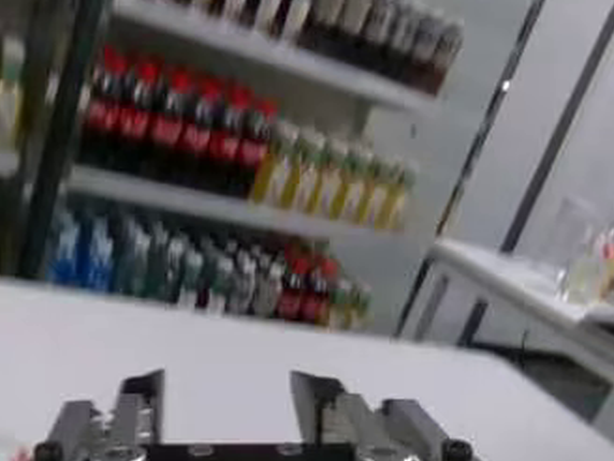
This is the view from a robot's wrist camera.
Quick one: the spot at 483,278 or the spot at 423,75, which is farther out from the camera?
the spot at 423,75
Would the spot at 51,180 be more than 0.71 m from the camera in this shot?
yes
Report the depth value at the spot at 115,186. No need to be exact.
1.2 m
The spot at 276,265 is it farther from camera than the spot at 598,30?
no
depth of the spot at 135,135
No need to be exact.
1.2 m
